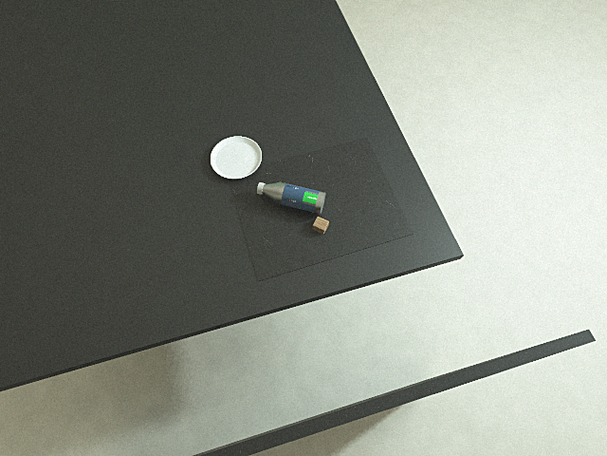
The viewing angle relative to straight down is 26°.
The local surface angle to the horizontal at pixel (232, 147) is 1°.
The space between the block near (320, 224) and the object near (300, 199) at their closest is 0.9 centimeters.
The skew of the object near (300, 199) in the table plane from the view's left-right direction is 16°.
